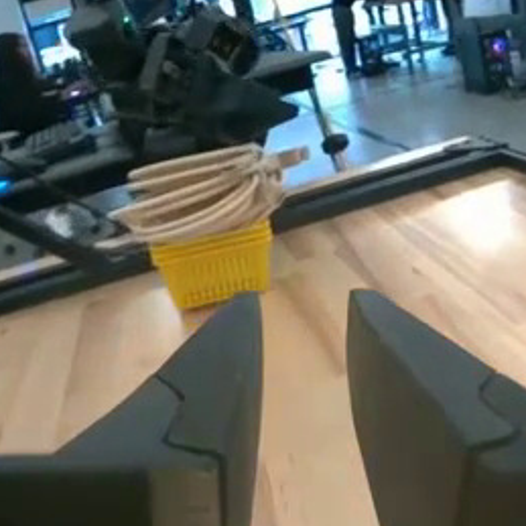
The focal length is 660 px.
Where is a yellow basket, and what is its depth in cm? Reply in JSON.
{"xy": [216, 265], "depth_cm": 62.0}
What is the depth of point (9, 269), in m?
0.892
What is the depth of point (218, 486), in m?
0.059
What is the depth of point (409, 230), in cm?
69.8
